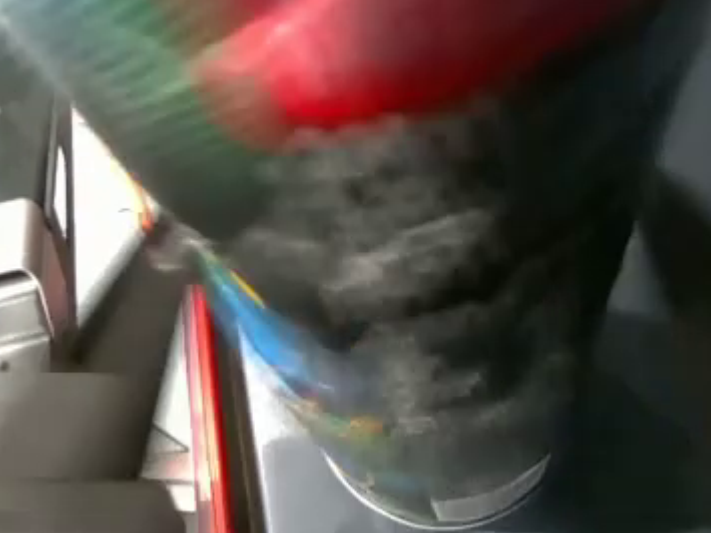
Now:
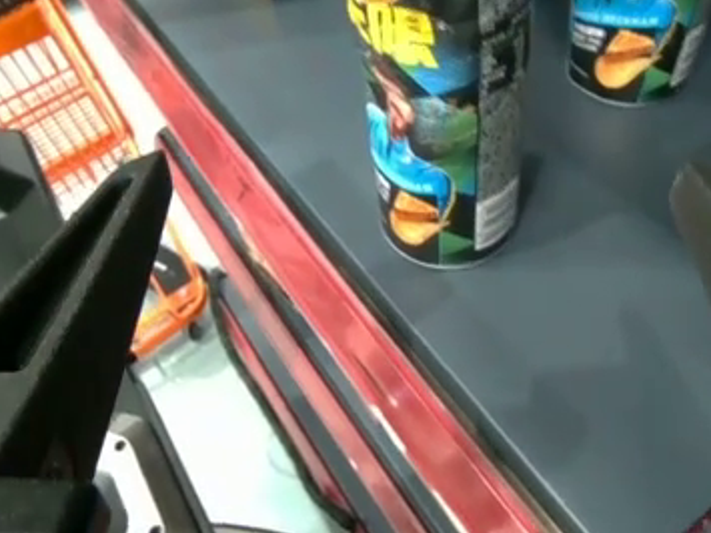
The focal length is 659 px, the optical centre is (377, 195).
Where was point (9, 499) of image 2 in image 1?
on the gripper
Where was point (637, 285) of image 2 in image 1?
out of view
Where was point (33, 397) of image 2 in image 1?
on the gripper
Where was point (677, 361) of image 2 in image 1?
out of view
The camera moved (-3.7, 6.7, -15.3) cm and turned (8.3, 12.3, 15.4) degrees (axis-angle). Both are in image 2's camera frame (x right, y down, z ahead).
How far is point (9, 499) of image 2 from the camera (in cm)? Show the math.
Match in image 1: it moves with the camera, so can't triangulate
Depth by eye: about 6.1 cm
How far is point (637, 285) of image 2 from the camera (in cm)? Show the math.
Match in image 1: out of view, so can't triangulate
Depth by eye: about 28.6 cm
